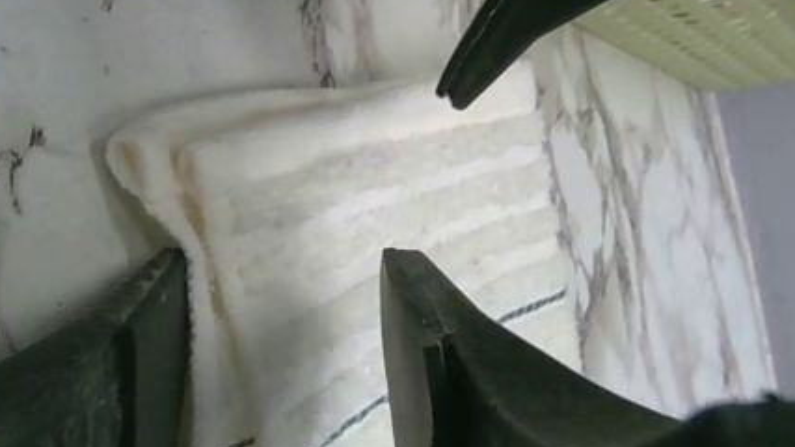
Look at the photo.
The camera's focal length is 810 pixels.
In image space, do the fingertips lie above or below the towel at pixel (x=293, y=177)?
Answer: below
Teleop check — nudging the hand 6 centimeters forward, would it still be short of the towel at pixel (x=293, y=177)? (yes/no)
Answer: no
